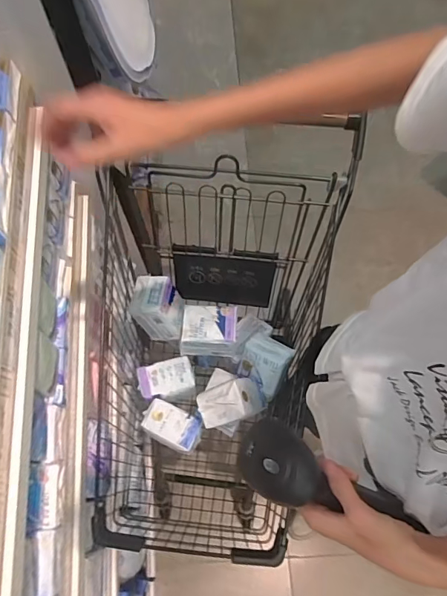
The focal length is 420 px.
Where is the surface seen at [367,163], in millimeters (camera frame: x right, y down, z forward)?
(621, -571, 1891)

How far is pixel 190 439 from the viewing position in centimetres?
88.2

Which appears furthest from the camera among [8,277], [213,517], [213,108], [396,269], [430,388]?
[396,269]

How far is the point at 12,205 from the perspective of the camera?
1.976 feet

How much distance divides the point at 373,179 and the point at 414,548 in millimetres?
1801

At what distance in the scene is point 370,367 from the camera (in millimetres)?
396

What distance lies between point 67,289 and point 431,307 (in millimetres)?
719

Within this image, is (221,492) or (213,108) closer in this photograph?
(213,108)

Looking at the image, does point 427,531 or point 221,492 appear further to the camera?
point 221,492

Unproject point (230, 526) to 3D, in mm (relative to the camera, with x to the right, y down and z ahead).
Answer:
(14, 481, 843)

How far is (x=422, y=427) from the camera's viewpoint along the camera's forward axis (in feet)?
1.23

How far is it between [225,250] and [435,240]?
1.34 meters

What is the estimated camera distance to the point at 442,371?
34.0 cm

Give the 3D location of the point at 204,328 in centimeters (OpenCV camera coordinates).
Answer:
(-4.2, 6.9, 89.8)

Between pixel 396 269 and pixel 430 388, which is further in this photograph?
pixel 396 269

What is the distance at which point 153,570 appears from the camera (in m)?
1.12

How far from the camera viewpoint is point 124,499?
0.88 m

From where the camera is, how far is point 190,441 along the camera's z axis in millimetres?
879

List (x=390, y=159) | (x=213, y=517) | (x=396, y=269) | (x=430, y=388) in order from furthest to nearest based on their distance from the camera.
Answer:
(x=390, y=159)
(x=396, y=269)
(x=213, y=517)
(x=430, y=388)

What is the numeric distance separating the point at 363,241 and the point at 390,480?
158.8 centimetres

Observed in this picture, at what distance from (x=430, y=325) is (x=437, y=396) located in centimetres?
6.7

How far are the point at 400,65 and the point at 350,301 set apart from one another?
4.528 ft

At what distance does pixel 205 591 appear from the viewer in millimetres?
1249
